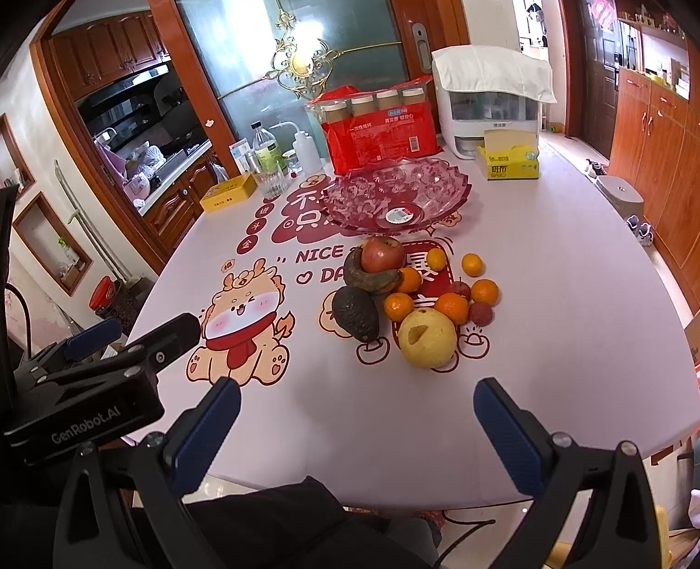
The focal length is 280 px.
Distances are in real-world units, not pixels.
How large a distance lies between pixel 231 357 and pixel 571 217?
2.231 feet

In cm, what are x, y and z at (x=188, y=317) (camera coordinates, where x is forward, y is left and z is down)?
(13.4, 8.8, 1.7)

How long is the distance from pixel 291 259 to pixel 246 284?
10.0 cm

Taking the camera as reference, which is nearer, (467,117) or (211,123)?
(467,117)

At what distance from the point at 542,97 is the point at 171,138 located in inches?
105.92

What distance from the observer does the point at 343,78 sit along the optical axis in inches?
26.47

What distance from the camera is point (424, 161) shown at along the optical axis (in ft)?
1.78

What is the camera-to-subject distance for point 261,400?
0.35 m

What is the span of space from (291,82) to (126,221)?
108.5cm

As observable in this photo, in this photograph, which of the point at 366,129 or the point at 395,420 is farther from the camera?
the point at 366,129

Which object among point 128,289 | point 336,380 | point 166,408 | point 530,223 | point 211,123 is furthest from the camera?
point 128,289

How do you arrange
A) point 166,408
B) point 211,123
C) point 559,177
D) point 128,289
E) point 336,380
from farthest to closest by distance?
point 128,289 > point 211,123 > point 559,177 > point 166,408 > point 336,380

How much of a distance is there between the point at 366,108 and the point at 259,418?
2.257 feet

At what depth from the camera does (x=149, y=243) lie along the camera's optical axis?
1.23 meters

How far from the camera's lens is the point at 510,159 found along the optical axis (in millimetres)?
504

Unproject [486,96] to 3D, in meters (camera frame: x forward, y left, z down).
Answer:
(0.492, -0.315, -0.447)

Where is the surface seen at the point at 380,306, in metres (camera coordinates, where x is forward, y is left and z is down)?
(0.405, -0.044, 0.031)

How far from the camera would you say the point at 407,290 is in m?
0.38

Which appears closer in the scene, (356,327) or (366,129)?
(356,327)

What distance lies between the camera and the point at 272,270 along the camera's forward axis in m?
0.53

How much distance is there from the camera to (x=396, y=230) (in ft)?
1.30

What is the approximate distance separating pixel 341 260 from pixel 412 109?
1.448 ft

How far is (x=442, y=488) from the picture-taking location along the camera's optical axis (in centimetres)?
22.6
